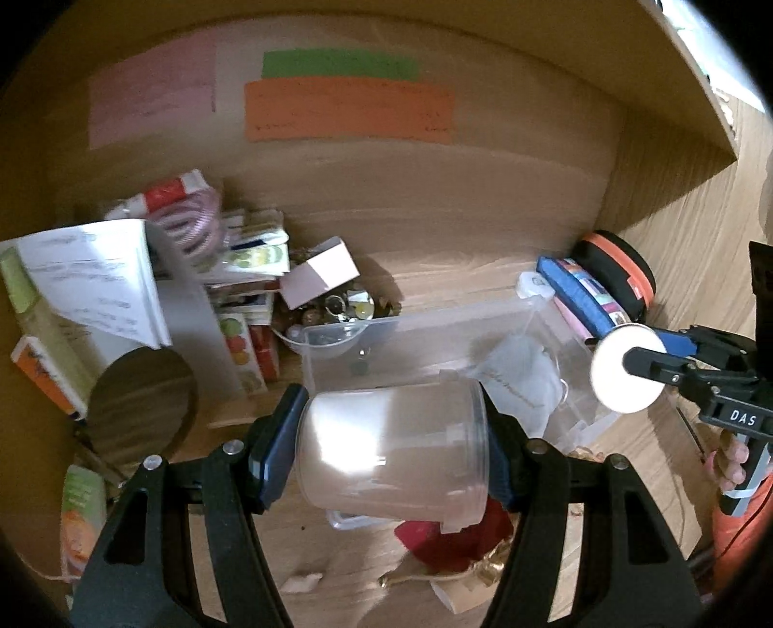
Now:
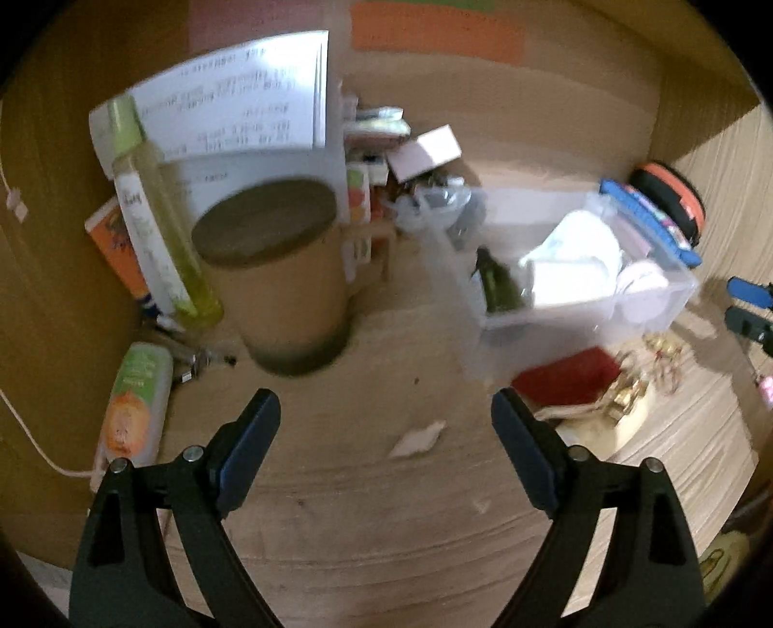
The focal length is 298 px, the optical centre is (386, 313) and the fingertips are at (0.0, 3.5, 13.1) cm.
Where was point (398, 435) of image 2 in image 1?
[287, 574]
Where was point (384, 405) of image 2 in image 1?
[274, 545]
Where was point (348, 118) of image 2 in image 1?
[224, 250]
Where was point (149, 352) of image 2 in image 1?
[84, 477]
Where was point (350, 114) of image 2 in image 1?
[226, 245]
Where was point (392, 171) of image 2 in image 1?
[283, 298]
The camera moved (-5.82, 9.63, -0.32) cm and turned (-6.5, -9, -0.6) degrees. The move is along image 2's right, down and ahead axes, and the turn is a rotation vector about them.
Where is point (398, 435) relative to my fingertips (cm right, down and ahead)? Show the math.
In image 1: (287, 574)
Lens distortion: too large to triangulate
Depth by eye ≈ 18.2 cm
Right of the camera ≈ 0.8 cm
Down from the camera ≈ 8.0 cm
Offset = (right, down, depth) − fingertips = (0.8, 8.0, 18.2) − (0.0, 3.5, 13.1) = (0.8, 4.5, 5.1) cm
Between the fingers? no
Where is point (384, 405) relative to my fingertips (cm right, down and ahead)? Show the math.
In image 1: (274, 545)
Lens distortion: too large to triangulate
Depth by eye ≈ 19.7 cm
Right of the camera ≈ -0.1 cm
Down from the camera ≈ 6.3 cm
Offset = (right, down, depth) − fingertips = (-0.1, 6.3, 19.7) − (0.0, 3.5, 13.1) = (-0.1, 2.8, 6.6) cm
Between the fingers? no
